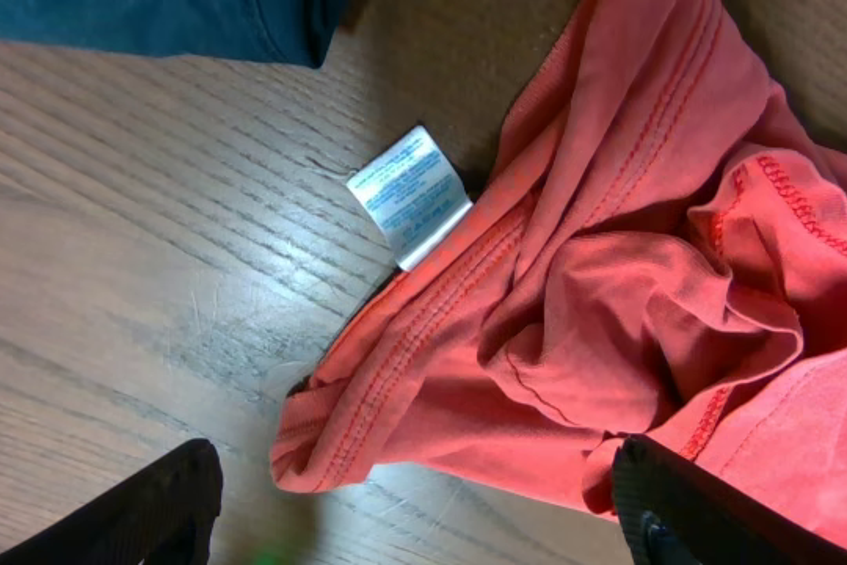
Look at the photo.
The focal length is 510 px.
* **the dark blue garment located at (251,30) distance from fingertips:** 107 millimeters.
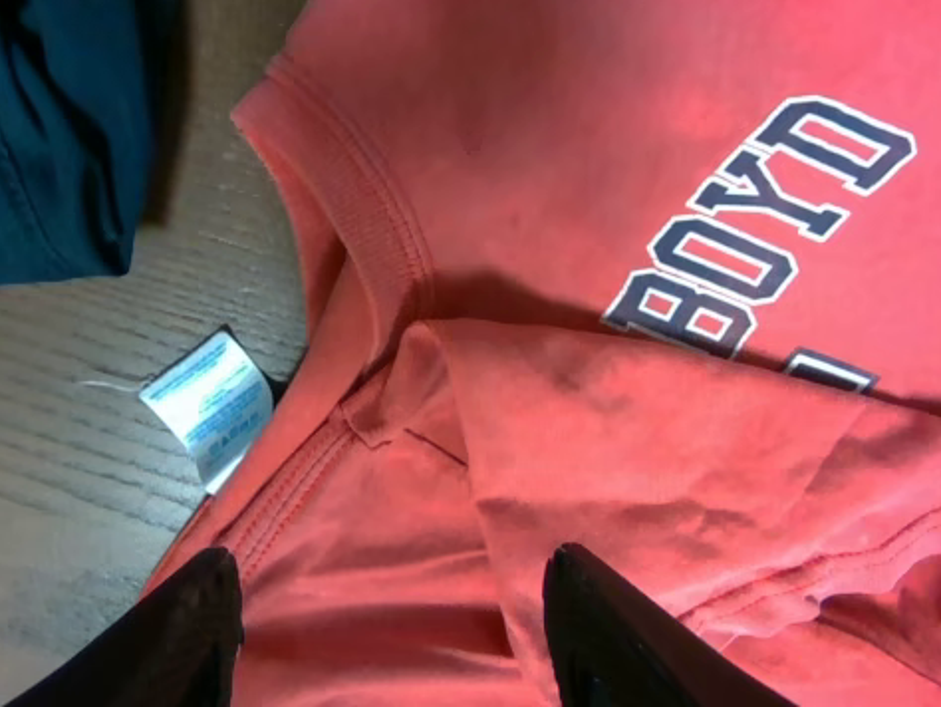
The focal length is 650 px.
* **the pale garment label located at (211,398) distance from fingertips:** 112 millimeters.
